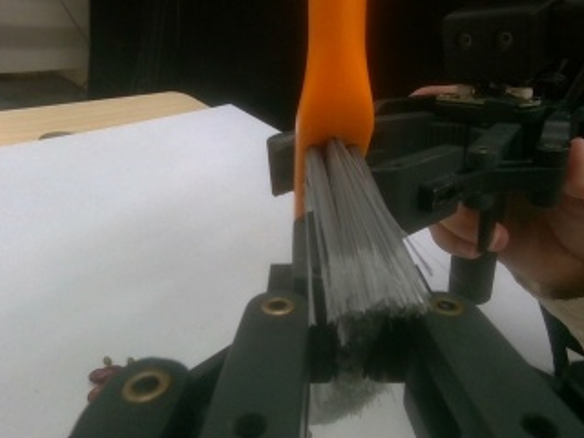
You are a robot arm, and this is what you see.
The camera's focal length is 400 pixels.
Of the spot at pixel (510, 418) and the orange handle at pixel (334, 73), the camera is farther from the orange handle at pixel (334, 73).
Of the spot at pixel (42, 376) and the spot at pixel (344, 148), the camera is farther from the spot at pixel (42, 376).
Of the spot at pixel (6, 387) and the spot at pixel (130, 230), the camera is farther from the spot at pixel (130, 230).
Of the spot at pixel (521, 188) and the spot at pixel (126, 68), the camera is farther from the spot at pixel (126, 68).
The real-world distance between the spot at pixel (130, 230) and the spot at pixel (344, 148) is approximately 25 centimetres.
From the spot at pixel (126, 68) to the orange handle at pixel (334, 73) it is 150 centimetres.
